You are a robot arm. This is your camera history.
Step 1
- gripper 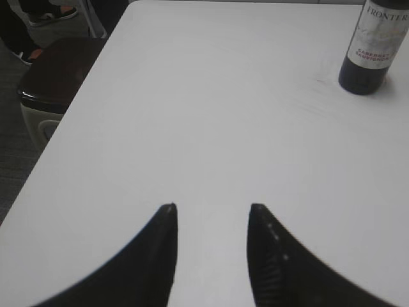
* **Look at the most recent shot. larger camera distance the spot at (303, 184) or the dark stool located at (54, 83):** The dark stool located at (54, 83).
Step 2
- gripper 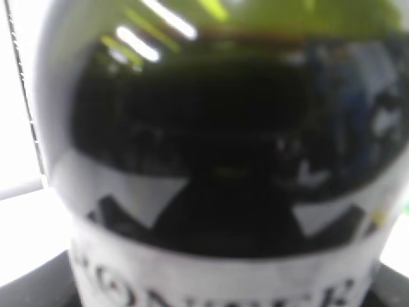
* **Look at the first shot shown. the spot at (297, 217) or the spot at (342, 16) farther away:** The spot at (342, 16).
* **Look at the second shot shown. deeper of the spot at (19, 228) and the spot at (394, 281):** The spot at (19, 228).
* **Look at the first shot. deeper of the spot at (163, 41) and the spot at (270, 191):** The spot at (163, 41).
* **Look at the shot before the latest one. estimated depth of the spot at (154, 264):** 7.9 cm.
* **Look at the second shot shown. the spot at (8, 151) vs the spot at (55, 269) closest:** The spot at (55, 269).
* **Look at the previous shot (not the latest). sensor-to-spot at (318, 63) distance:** 49.7 cm.
